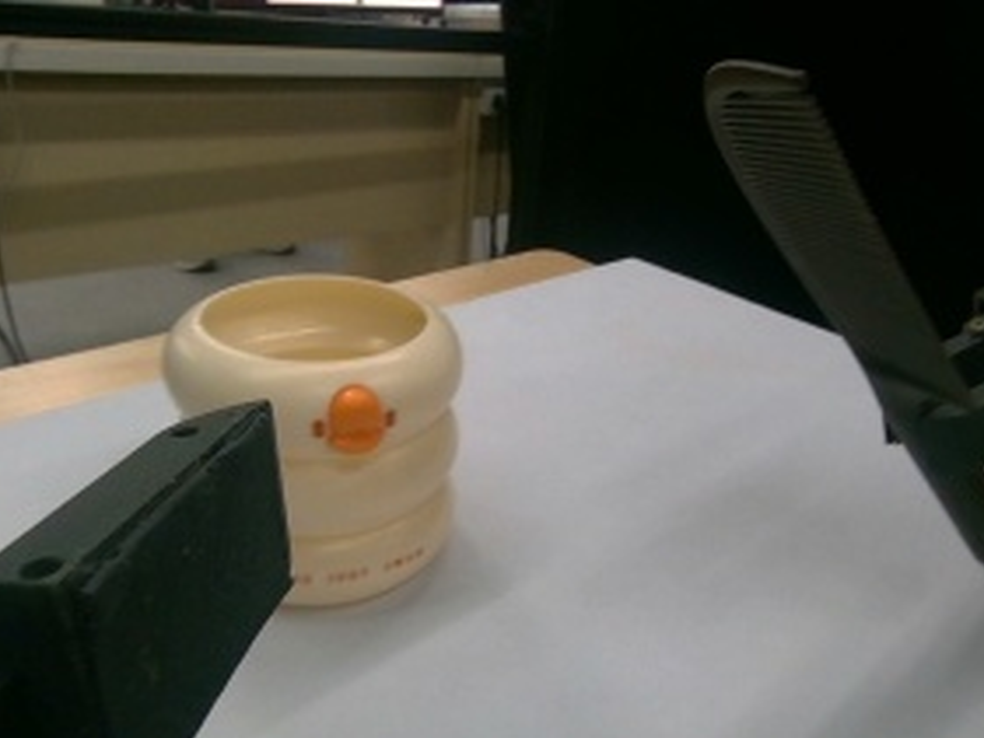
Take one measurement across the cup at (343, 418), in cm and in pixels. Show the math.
Physical size ≈ 12.7 cm
Edge pixels: (267, 280), (425, 564)
Size in the image = √((425 - 267)² + (564 - 280)²) = 325 px
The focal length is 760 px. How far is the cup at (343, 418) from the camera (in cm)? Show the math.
Depth = focal length · physical size / size in the image = 760 · 12.7 / 325 = 29.7 cm
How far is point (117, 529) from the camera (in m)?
0.064
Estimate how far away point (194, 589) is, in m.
0.073
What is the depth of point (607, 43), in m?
1.404
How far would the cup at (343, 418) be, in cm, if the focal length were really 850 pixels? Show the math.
Depth = focal length · physical size / size in the image = 850 · 12.7 / 325 = 33.2 cm
